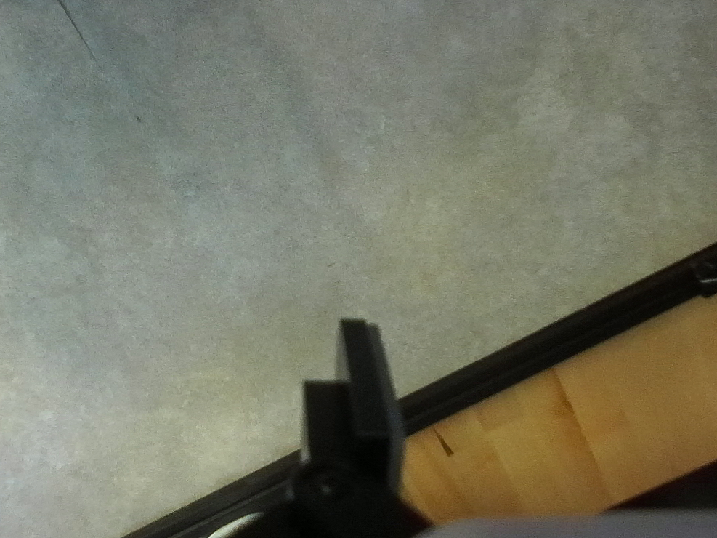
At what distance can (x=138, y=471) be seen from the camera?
462 mm

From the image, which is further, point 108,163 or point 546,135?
point 546,135

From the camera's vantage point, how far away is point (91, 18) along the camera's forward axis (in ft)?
1.209

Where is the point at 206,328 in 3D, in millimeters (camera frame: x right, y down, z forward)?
(-88, 34, 436)

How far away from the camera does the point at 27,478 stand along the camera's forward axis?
450mm

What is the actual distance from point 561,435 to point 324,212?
0.219 metres

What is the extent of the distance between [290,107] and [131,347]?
0.536 feet

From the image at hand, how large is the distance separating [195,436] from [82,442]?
0.226ft

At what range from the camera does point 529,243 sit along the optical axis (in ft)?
1.486

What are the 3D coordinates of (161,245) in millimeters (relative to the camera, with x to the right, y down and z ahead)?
(-109, -13, 414)

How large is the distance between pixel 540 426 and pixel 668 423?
0.082 m

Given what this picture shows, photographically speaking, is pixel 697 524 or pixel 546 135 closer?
pixel 697 524

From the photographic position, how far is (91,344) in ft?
1.399

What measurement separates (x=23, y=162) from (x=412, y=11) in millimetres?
214

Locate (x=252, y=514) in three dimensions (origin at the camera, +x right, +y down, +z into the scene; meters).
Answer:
(-0.067, 0.154, 0.473)

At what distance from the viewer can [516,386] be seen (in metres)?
0.494

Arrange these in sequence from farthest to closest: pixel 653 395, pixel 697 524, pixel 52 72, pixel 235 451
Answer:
pixel 653 395
pixel 235 451
pixel 52 72
pixel 697 524

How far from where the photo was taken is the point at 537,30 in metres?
0.412

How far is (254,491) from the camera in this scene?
0.470 meters

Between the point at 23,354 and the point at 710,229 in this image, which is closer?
the point at 23,354

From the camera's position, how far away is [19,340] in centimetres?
41.8

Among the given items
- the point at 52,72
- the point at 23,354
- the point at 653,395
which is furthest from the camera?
the point at 653,395

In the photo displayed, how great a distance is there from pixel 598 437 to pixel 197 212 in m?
0.295
